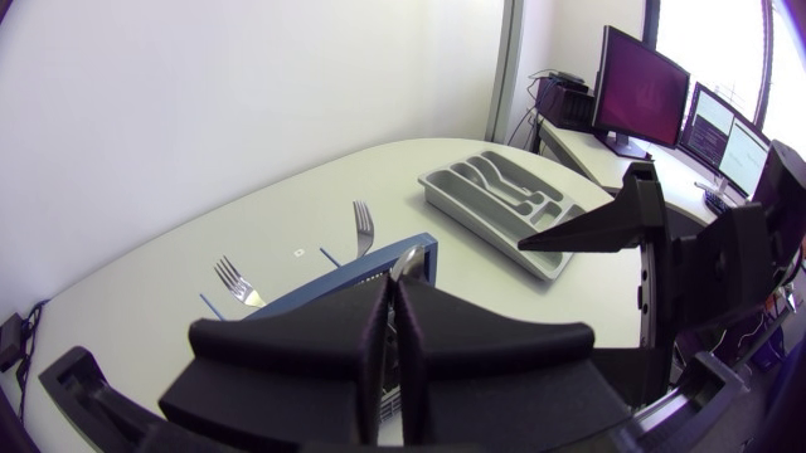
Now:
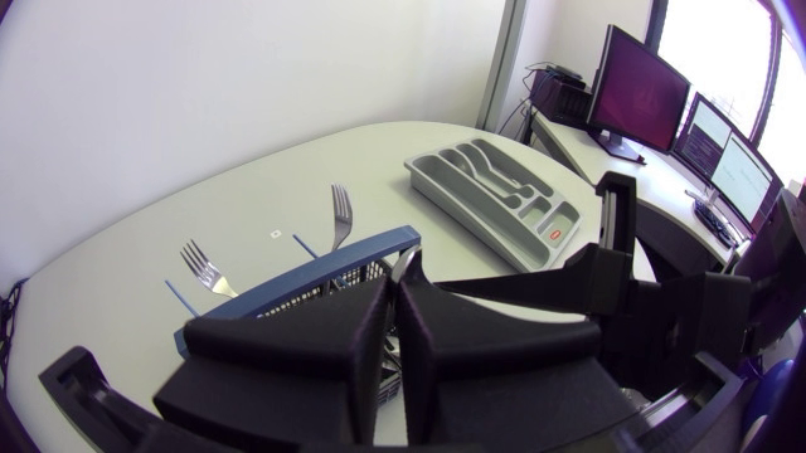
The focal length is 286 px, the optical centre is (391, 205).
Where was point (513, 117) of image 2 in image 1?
[520, 127]
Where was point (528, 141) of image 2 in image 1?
[537, 150]
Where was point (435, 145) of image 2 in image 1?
[446, 160]
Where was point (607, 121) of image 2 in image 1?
[612, 122]
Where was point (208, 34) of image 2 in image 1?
[222, 64]
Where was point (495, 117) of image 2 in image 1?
[503, 129]
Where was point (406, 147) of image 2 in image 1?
[419, 164]
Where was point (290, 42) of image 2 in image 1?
[301, 69]
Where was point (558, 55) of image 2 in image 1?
[559, 62]
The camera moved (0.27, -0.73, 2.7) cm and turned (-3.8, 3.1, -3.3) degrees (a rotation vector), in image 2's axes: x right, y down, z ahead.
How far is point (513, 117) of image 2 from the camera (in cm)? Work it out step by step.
Same point in image 1: (520, 127)
Lens distortion: too large to triangulate
Depth ≈ 141.2 cm
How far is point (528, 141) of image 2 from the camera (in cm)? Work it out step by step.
Same point in image 1: (537, 150)
Lens distortion: too large to triangulate
Depth ≈ 143.5 cm
